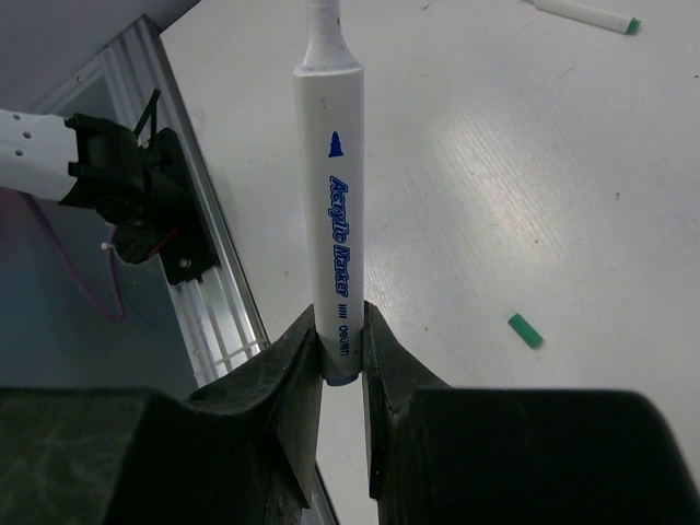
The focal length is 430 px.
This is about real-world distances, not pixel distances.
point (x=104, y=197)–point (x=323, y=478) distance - 0.34 metres
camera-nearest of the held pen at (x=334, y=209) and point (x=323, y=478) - the held pen at (x=334, y=209)
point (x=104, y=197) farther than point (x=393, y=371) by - 0.32 metres
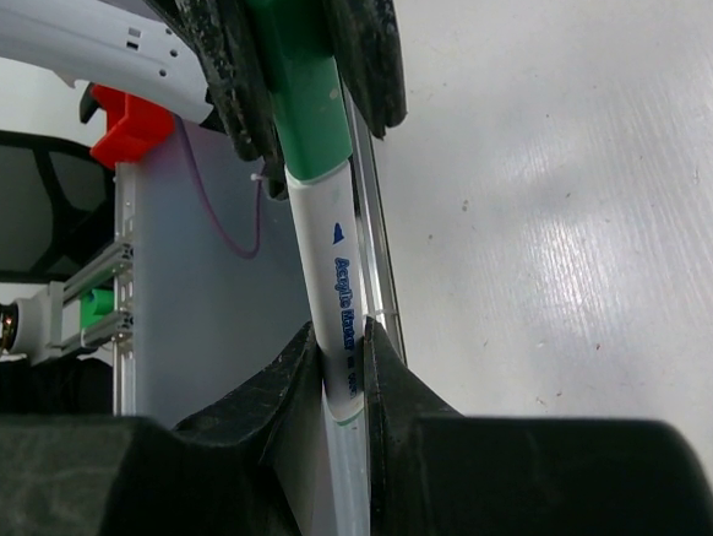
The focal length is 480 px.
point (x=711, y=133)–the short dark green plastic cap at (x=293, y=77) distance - 0.32 metres
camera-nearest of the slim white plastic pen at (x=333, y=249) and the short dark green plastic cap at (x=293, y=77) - the short dark green plastic cap
